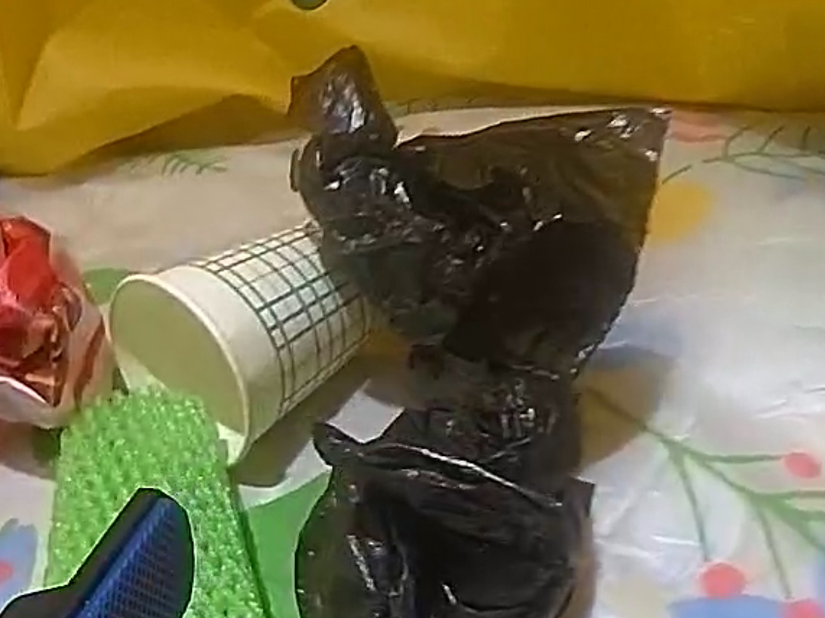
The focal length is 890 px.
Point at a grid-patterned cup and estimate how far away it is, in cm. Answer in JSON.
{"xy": [244, 329], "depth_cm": 25.3}
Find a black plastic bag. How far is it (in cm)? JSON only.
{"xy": [493, 246], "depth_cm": 23.6}
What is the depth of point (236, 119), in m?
0.471
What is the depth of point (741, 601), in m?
0.227
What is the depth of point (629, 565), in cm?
24.0
